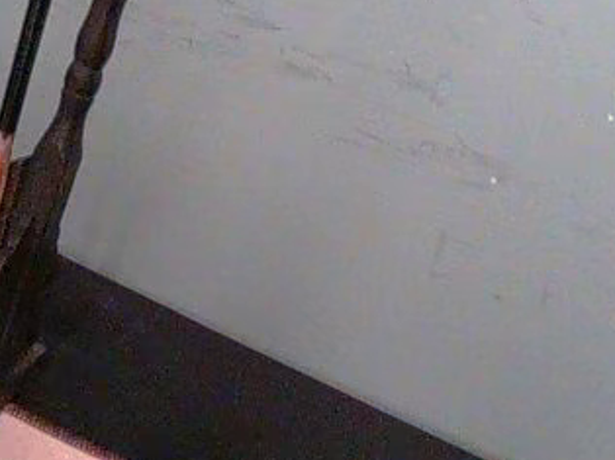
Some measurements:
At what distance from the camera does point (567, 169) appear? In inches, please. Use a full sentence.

Point (567, 169) sits 16.4 in from the camera.

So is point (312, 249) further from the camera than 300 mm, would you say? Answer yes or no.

yes

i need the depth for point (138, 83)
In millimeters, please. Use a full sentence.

In camera coordinates, point (138, 83) has a depth of 442 mm.

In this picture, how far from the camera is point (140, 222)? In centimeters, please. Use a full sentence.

Relative to the camera, point (140, 222) sits at a depth of 46.8 cm.

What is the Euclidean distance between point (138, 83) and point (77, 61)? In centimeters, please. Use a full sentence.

The straight-line distance between point (138, 83) and point (77, 61) is 18.8 cm.

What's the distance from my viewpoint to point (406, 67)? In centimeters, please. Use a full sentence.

The camera sees point (406, 67) at a depth of 41.4 cm.

